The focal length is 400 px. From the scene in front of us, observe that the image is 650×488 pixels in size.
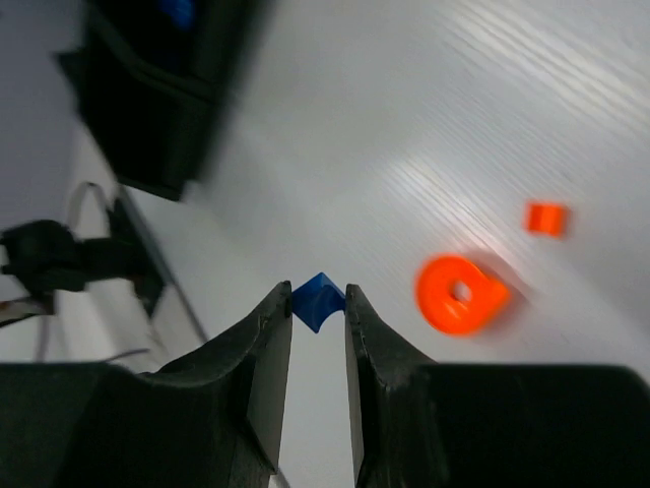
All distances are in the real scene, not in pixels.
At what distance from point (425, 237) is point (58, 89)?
0.69 metres

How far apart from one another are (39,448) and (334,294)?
0.12 metres

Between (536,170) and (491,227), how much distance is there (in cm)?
3.8

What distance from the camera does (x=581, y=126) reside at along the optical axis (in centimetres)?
19.0

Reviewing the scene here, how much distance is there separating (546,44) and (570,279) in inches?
4.65

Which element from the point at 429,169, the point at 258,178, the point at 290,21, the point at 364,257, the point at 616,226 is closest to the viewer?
the point at 616,226

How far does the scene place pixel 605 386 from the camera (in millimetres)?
32

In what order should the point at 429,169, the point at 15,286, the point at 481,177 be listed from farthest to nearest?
the point at 15,286, the point at 429,169, the point at 481,177

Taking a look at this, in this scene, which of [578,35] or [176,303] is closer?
[578,35]

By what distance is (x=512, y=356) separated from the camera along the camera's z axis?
8.82 inches

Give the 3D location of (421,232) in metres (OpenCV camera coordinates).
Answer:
(0.057, -0.006, 0.257)

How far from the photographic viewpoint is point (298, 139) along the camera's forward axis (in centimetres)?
32.9

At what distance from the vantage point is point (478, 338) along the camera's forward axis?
0.776 ft

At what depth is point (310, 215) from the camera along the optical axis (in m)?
0.33

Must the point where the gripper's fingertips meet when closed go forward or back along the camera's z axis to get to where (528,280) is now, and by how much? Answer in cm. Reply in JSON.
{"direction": "forward", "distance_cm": 6.5}

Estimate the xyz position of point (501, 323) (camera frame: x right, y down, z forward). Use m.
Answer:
(0.096, 0.047, 0.227)

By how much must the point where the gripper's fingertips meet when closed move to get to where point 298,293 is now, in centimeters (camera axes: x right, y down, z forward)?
(-0.7, 0.0, -0.5)

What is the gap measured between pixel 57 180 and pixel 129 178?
0.47m

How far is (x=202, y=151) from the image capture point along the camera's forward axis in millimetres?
423

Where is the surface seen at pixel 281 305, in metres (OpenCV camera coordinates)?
(-0.015, 0.019, 0.119)

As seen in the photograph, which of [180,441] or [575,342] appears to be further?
[575,342]

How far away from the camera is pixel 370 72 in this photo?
10.73 inches

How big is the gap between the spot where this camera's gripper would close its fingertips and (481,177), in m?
0.13

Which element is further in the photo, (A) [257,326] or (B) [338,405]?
(B) [338,405]

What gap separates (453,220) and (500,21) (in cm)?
11.0

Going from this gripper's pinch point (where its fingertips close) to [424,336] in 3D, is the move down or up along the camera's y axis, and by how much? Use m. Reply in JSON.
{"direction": "down", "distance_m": 0.044}

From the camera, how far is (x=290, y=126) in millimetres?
334
